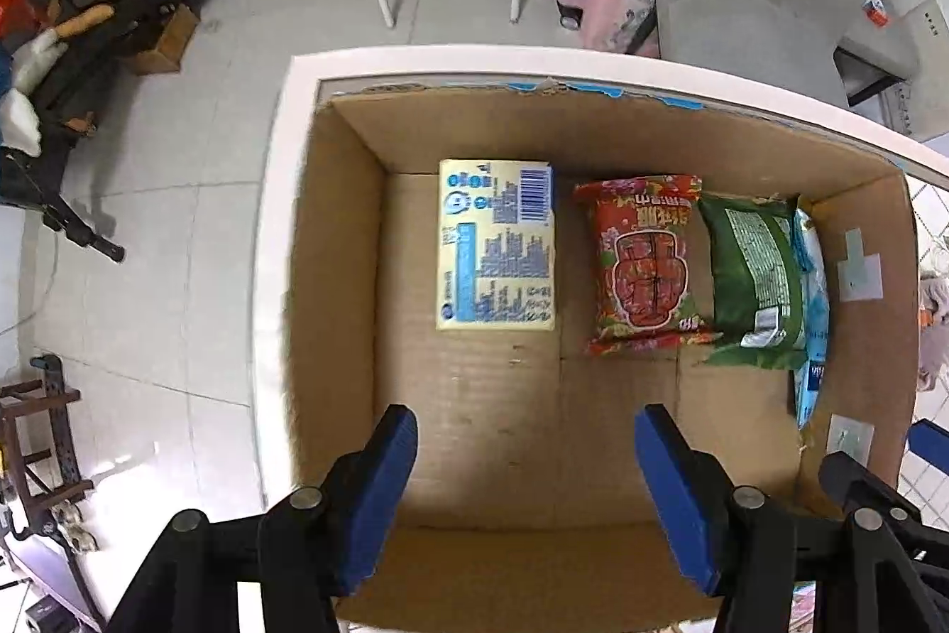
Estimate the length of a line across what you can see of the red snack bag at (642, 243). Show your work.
True span ≈ 10.5 cm
Endpoints: (636, 178), (652, 347)
Span in pixels = √((652 − 636)² + (347 − 178)²) = 170 px
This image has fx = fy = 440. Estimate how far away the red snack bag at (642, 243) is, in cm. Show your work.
Distance from the camera = focal length × true span ÷ span in pixels = 440 × 10.5 ÷ 170 = 27.2 cm
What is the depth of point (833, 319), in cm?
25.9
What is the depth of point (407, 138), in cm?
21.5
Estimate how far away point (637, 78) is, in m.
0.29
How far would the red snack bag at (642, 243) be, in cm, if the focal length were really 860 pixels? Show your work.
Distance from the camera = focal length × true span ÷ span in pixels = 860 × 10.5 ÷ 170 = 53.1 cm
